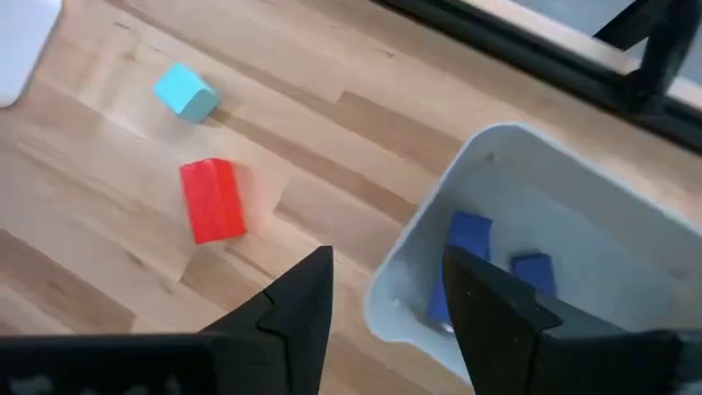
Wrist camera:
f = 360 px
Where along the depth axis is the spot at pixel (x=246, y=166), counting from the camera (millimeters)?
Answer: 292mm
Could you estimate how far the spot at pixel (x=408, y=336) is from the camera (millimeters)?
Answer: 219mm
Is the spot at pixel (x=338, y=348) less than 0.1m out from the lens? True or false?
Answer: false
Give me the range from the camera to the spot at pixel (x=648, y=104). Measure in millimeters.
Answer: 231mm
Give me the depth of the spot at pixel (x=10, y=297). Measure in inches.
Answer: 12.5in
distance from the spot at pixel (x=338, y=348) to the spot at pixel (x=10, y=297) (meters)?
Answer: 0.301m
